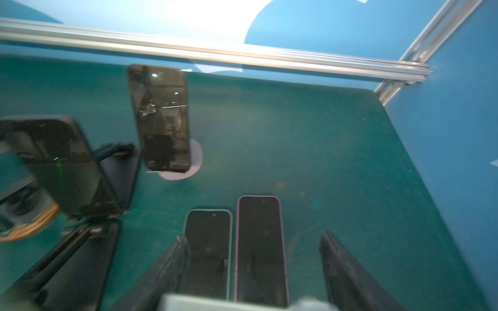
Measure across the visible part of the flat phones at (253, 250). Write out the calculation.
True size ~ 7.3 cm
Edge pixels: (236, 250), (285, 251)
Apparent size = sqrt((285 - 236)**2 + (251 - 250)**2) = 49 px
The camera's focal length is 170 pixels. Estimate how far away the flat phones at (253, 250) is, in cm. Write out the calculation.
Depth = focal length * true size / apparent size = 170 * 7.3 / 49 = 25.3 cm
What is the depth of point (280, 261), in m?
0.26
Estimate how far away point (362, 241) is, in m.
0.28
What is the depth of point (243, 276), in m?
0.24
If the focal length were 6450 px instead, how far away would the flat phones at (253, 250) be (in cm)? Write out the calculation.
Depth = focal length * true size / apparent size = 6450 * 7.3 / 49 = 960.9 cm
